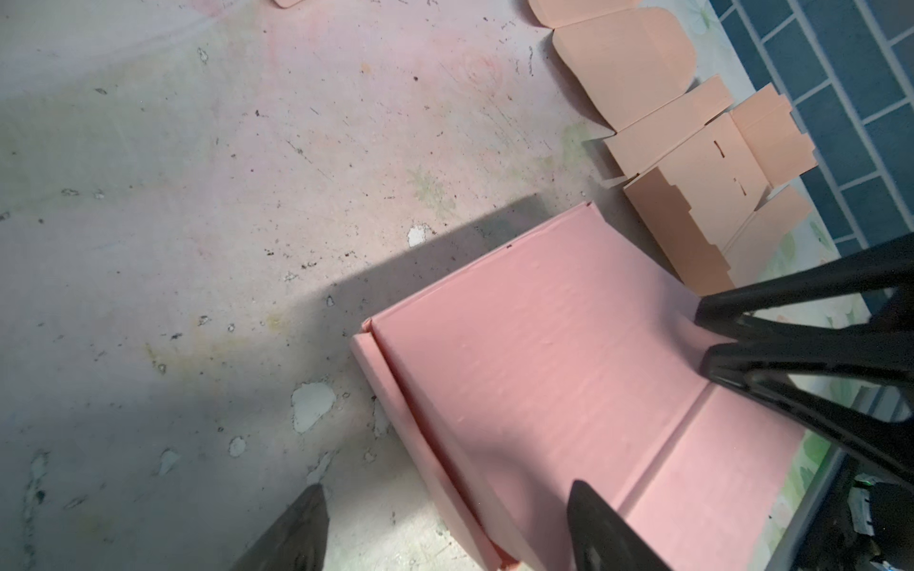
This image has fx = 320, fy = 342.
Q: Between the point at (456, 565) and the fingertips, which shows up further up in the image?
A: the fingertips
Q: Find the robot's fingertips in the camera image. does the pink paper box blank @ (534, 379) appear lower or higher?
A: higher
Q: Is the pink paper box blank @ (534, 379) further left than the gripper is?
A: no
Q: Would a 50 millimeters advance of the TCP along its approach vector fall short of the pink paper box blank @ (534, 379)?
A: no
